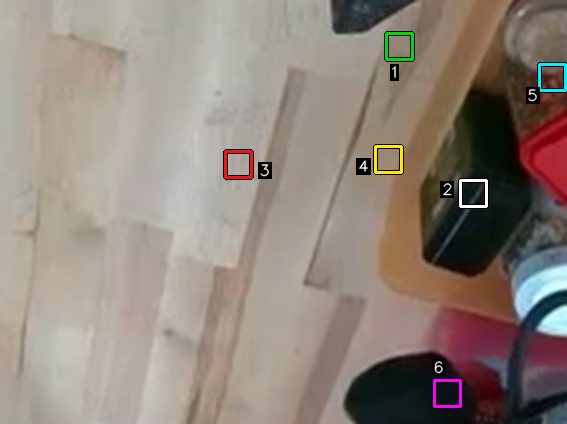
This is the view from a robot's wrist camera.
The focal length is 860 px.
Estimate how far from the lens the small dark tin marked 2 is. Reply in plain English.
39.8 centimeters from the camera.
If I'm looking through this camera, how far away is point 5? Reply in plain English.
It's about 39.1 centimeters away.
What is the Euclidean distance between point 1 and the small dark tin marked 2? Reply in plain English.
They're about 9.4 centimeters apart.
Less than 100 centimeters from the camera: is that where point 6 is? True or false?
true
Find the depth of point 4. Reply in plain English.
Roughly 49.2 centimeters from the viewpoint.
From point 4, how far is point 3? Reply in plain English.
About 8.7 centimeters, straight-line.
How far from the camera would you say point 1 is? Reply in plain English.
Depth: 44.6 centimeters.
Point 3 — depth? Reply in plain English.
Approximately 50.4 centimeters.
